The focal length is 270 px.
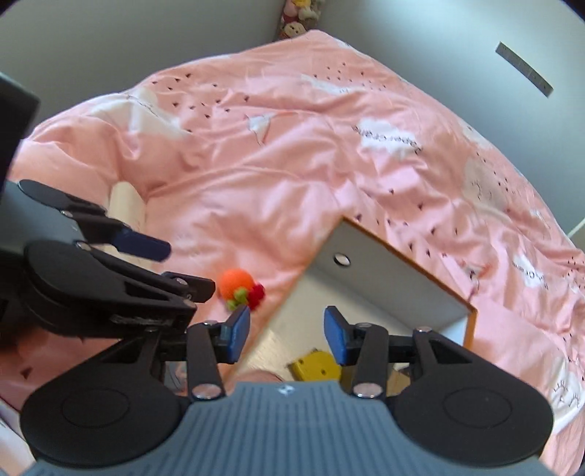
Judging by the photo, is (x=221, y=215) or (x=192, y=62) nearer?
(x=221, y=215)

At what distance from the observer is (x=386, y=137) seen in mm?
566

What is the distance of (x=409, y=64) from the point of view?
139.2cm

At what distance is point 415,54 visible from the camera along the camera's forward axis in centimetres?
132.3

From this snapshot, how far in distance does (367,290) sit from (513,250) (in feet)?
1.710

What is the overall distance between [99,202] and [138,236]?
164 millimetres

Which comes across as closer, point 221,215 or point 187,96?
point 221,215

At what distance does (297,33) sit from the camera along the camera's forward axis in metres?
1.536

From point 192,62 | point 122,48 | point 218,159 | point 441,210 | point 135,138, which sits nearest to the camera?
point 135,138

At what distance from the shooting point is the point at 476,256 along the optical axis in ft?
1.538

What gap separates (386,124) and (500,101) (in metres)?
1.374

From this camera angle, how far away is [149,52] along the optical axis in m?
1.050

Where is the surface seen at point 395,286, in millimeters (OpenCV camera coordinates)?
(139, 51, 333)

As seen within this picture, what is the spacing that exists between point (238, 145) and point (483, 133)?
1715 millimetres

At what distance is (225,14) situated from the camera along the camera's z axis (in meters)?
1.192

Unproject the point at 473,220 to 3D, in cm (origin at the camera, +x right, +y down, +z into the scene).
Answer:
(43.1, -6.0, 53.0)

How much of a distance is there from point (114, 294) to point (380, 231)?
392mm

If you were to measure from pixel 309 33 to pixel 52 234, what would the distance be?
1.175m

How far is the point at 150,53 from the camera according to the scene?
1059 millimetres

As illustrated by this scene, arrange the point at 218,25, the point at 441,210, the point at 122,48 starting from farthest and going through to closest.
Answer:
the point at 218,25 → the point at 122,48 → the point at 441,210

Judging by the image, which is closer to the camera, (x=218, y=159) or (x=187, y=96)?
(x=218, y=159)

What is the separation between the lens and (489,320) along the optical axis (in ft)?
1.082

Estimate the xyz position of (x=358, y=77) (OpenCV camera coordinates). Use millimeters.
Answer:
(247, -594, 810)
